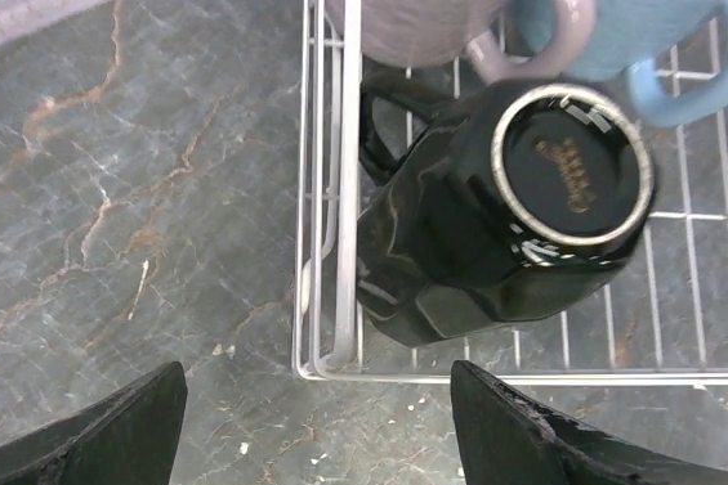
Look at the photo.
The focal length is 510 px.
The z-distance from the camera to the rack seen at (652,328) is 30.7 cm.
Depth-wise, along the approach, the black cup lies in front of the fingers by 2.1 cm.
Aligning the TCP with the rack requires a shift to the right.
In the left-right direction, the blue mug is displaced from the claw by 14.8 cm right.
